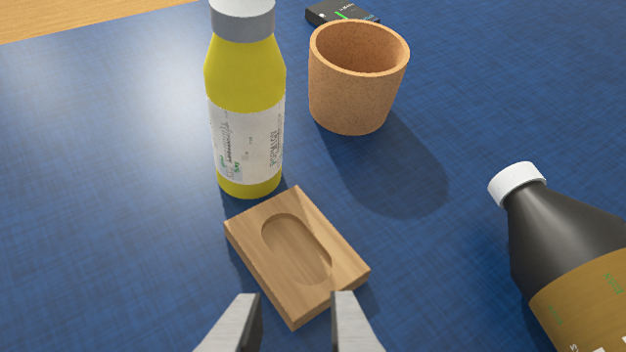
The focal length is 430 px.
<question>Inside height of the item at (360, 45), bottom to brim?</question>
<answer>5cm</answer>
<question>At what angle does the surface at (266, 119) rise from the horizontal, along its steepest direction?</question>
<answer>90 deg</answer>
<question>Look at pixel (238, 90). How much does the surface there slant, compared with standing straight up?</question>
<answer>17 deg</answer>
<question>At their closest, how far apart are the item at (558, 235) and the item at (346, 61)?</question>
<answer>9cm</answer>
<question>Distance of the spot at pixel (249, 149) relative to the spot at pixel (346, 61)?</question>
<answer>14cm</answer>
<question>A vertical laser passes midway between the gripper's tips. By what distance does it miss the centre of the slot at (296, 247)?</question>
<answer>7cm</answer>
